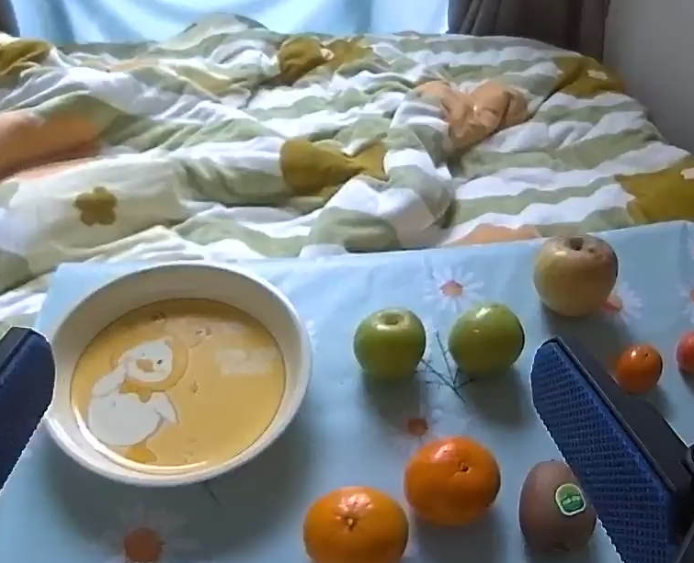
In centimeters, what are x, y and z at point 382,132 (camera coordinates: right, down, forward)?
(6.6, -26.4, 98.5)

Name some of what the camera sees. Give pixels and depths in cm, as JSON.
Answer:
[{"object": "kiwi", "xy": [555, 504], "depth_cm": 30.6}, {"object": "yellowish apple", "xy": [575, 273], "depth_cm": 41.8}, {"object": "empty yellow duck bowl", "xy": [177, 370], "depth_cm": 40.9}]

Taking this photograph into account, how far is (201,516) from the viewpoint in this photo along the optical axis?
335 millimetres

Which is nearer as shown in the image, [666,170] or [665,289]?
[665,289]

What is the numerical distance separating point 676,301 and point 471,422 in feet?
0.790

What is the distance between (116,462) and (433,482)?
7.98 inches

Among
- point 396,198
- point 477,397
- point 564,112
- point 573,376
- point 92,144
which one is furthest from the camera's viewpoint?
point 564,112

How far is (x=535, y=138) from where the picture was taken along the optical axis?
0.996 m

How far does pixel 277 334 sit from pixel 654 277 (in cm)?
35.2

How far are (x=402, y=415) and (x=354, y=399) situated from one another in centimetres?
3.6

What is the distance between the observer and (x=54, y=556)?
0.299 m

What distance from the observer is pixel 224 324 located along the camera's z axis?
442 millimetres

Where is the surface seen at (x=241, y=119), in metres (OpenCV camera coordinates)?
(-0.184, -0.281, 0.950)

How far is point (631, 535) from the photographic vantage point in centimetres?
7.6

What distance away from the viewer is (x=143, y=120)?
0.962m

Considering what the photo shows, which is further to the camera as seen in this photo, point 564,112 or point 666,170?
point 564,112

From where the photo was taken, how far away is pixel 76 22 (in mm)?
1408

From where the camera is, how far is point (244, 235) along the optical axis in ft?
2.571
